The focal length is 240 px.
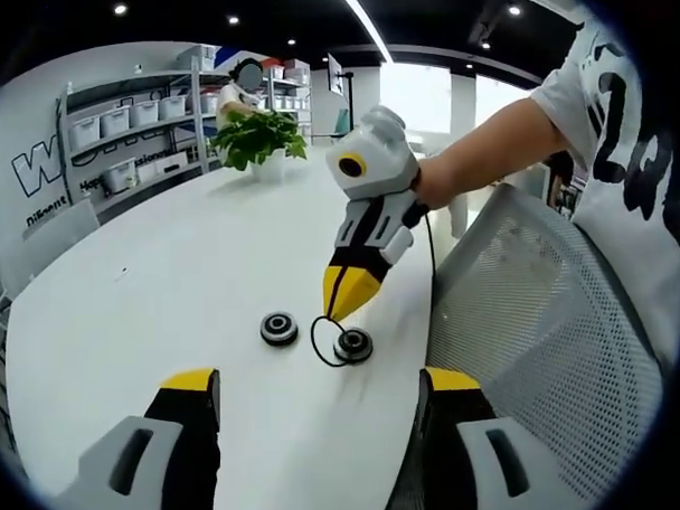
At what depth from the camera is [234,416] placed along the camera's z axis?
172mm

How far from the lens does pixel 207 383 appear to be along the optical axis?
0.266 ft

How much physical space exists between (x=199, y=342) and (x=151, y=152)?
2.881 metres

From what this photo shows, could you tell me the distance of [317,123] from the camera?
480.3 cm

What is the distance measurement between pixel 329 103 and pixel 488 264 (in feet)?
17.985

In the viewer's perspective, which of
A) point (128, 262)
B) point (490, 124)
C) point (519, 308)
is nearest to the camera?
point (519, 308)

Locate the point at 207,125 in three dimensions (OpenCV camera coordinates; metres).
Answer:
(-1.671, -1.685, 2.367)

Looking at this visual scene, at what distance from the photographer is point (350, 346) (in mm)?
233

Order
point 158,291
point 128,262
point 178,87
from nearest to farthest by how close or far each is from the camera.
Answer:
1. point 158,291
2. point 128,262
3. point 178,87

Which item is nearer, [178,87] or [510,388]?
[510,388]

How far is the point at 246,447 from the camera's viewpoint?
146 millimetres

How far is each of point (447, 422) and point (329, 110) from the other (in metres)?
5.633

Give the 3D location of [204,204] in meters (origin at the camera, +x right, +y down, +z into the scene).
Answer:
(-0.454, -0.176, 0.691)

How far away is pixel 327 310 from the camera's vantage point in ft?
0.637

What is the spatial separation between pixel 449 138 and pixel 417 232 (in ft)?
17.150

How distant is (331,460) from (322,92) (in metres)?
5.794

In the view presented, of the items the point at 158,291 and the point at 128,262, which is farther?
the point at 128,262

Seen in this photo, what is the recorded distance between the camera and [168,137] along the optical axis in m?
2.035

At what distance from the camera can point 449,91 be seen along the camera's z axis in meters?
3.916

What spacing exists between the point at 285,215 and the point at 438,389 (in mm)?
541

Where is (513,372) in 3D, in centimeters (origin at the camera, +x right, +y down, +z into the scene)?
(17.7, 11.5, 16.8)

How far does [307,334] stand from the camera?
0.876ft

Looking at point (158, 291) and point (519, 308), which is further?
point (158, 291)
